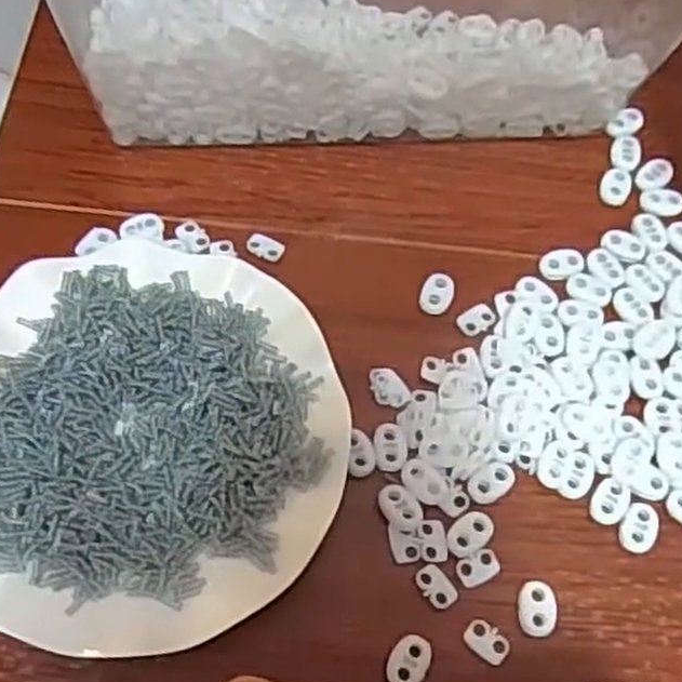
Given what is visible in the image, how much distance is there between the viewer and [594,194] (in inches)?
18.01

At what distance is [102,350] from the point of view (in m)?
0.37

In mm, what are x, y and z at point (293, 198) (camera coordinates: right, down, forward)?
(-26, -77, 454)

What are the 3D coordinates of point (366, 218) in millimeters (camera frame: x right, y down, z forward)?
(13, -65, 448)

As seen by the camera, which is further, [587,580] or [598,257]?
[598,257]

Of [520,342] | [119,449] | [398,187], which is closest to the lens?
[119,449]

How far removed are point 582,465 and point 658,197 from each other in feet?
0.54

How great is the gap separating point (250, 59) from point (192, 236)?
0.09 m

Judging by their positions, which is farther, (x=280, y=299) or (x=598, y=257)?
(x=598, y=257)

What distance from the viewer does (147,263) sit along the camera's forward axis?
1.299 feet

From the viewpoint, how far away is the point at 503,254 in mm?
435

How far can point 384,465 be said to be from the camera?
374 mm

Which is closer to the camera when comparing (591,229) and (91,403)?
(91,403)

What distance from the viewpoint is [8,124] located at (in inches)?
17.87

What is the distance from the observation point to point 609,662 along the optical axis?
0.34 meters

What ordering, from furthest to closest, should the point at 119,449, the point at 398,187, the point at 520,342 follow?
the point at 398,187
the point at 520,342
the point at 119,449

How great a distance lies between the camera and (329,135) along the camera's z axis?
1.498 ft

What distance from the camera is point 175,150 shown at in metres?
0.46

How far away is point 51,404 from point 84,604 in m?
0.09

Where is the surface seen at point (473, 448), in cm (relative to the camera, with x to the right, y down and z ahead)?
(6.0, 4.8, 37.7)

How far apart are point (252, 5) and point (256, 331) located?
0.18 metres

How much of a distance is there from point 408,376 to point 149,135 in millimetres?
188

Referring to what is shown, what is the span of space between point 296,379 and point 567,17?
276 mm
